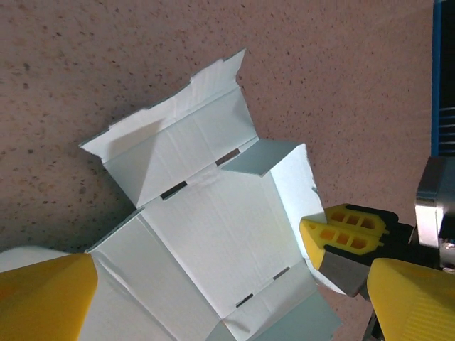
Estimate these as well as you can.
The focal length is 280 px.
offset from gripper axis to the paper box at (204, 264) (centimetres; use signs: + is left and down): (2, 10)
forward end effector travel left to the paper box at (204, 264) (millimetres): 97
